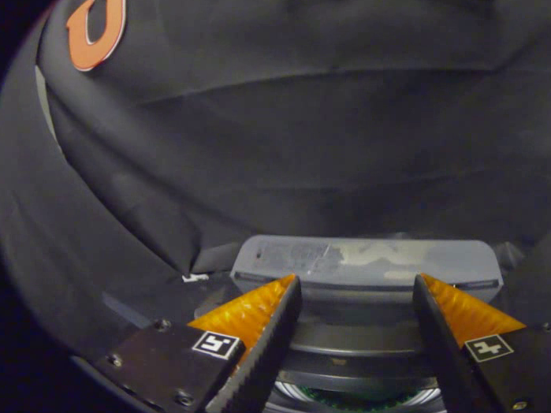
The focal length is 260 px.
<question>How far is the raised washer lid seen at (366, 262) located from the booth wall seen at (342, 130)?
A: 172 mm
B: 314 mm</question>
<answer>B: 314 mm</answer>
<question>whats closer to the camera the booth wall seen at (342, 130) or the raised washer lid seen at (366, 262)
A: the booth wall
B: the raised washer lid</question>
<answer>B: the raised washer lid</answer>
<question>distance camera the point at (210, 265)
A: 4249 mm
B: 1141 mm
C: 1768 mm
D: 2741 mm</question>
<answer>B: 1141 mm</answer>
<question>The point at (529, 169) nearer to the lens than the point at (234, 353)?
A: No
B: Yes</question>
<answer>A: No</answer>
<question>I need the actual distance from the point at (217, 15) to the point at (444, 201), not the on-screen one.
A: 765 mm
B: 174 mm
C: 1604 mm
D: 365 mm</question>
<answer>A: 765 mm</answer>
